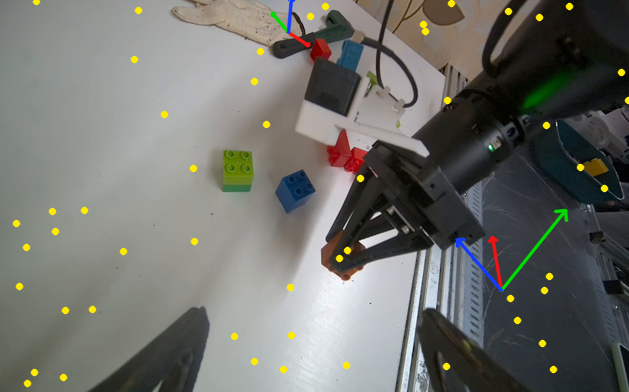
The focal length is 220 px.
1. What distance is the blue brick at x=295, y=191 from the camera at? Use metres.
0.256 m.
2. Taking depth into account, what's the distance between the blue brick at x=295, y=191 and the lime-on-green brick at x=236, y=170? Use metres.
0.068 m.
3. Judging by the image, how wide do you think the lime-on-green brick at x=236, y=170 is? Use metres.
0.032 m.
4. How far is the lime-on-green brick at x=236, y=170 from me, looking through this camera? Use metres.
0.240 m.
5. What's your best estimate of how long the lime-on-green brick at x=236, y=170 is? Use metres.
0.046 m.
